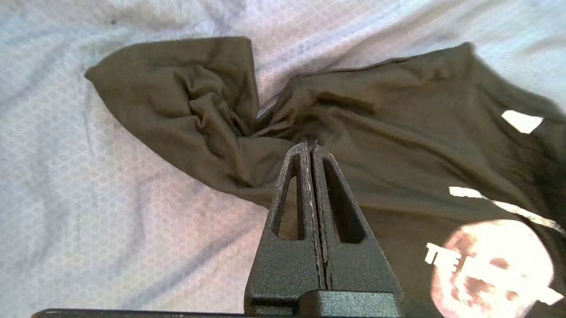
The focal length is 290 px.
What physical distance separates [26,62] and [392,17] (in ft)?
1.090

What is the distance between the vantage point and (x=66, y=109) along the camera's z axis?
9.36 inches

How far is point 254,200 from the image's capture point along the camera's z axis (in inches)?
9.93

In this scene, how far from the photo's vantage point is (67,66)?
0.771 feet

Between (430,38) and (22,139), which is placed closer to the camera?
(22,139)

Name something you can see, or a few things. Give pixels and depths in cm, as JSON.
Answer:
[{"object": "garment", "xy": [397, 145], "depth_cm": 28.4}]

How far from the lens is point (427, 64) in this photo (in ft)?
0.927

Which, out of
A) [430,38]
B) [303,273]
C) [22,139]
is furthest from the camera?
[430,38]

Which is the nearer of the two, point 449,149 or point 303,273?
point 303,273

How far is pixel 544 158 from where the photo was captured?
0.296 meters

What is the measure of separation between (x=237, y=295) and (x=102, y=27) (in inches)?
10.26

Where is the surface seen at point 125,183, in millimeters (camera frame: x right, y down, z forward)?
(-138, 18, 251)

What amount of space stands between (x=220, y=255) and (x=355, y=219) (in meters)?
0.198

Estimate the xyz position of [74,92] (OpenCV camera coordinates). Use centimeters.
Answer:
(-17.5, -6.0, 23.8)

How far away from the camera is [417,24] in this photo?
0.308m

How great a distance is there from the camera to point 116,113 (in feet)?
0.777

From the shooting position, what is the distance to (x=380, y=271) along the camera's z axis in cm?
7.6

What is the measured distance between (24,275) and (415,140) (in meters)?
0.363
